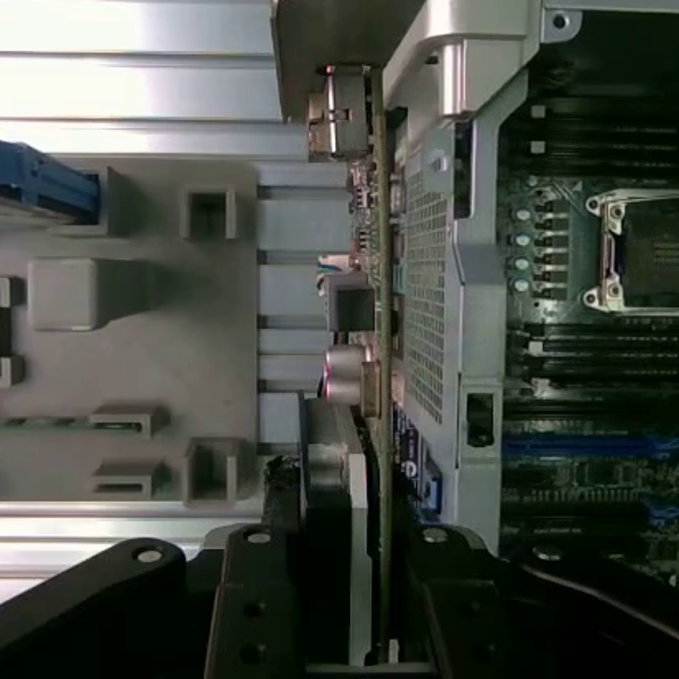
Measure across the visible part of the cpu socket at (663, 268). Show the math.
Actual size: about 7.4 cm
Opposite edges: (662, 315), (666, 190)
Size in pixels = sqrt((666 - 662)^2 + (315 - 190)^2) = 125 px
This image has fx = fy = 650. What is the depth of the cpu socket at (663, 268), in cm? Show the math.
Depth = focal length * actual size / size in pixels = 650 * 7.4 / 125 = 38.5 cm
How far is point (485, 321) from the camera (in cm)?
23.2
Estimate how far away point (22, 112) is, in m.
0.391
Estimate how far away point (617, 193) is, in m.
0.380
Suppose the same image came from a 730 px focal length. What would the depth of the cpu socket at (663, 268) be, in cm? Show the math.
Depth = focal length * actual size / size in pixels = 730 * 7.4 / 125 = 43.2 cm
